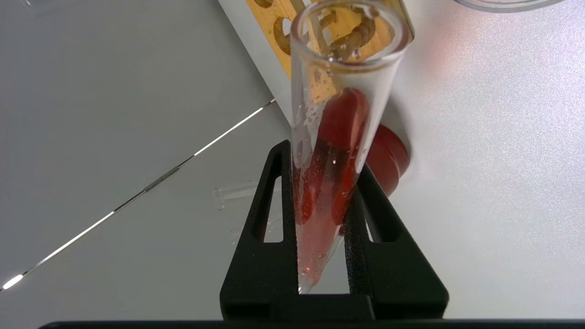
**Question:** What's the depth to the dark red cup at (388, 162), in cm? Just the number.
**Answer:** 26.5

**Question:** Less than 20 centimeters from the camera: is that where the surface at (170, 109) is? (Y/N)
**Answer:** N

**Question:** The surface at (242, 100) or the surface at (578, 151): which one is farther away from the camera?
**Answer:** surface at (242, 100)

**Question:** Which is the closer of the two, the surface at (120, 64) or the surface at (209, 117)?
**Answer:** surface at (120, 64)

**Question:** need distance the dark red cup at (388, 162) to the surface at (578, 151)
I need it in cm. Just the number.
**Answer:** 12.4

